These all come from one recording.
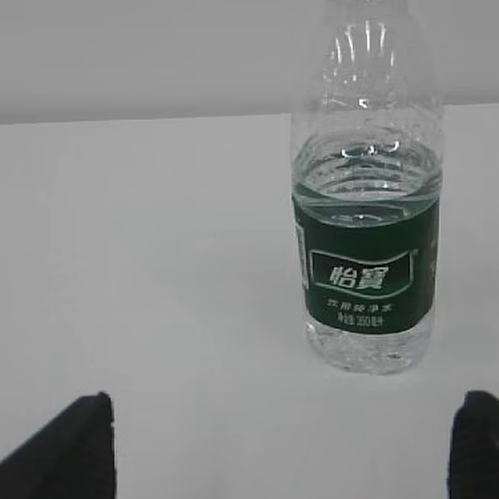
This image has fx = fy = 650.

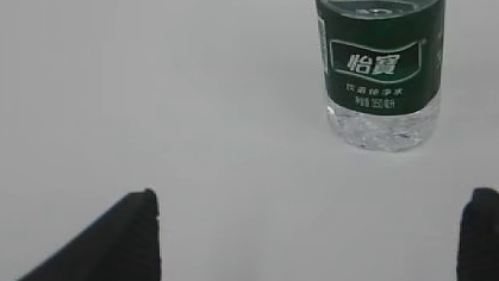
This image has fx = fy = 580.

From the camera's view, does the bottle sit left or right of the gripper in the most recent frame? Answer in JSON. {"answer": "right"}
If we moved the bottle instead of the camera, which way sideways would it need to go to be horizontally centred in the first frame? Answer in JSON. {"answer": "left"}
